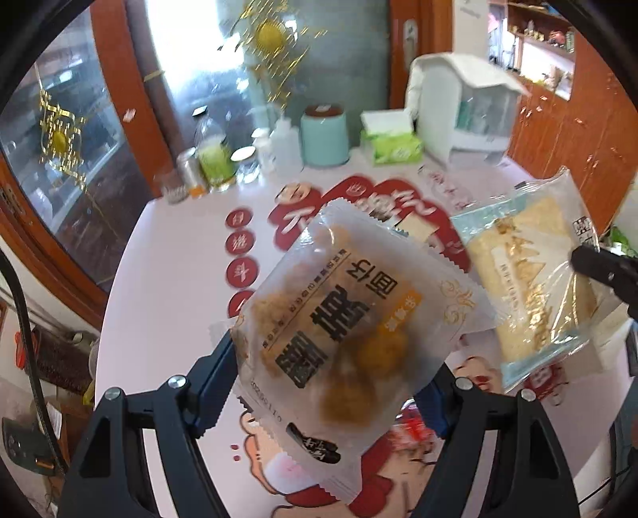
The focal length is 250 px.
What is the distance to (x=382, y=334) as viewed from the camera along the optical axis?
0.078 meters

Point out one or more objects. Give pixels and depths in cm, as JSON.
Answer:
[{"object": "frosted snack pack", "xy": [351, 319], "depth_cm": 8.2}]

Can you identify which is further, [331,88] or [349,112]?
[349,112]

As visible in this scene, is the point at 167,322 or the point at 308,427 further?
the point at 167,322

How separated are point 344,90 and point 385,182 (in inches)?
10.94

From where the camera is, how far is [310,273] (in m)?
0.097

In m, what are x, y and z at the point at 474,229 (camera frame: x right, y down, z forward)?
(0.120, -0.031, 0.159)

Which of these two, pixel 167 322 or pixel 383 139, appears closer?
pixel 167 322

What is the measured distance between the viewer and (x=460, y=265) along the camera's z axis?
0.340m

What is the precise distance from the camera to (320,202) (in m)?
0.456

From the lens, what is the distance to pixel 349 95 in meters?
0.510

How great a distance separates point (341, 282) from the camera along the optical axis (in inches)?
3.48

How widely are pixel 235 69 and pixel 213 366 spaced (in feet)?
1.941

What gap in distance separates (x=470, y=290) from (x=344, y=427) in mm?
67

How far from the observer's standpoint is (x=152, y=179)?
498 mm

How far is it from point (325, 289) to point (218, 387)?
55 millimetres

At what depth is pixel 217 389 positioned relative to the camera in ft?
0.256

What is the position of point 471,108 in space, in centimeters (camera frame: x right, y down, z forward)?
(35.1, -36.7, 38.3)
